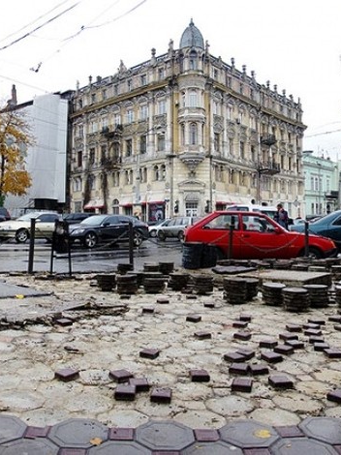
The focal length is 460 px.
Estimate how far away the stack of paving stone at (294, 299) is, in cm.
538.3
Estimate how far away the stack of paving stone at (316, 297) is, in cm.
562.5
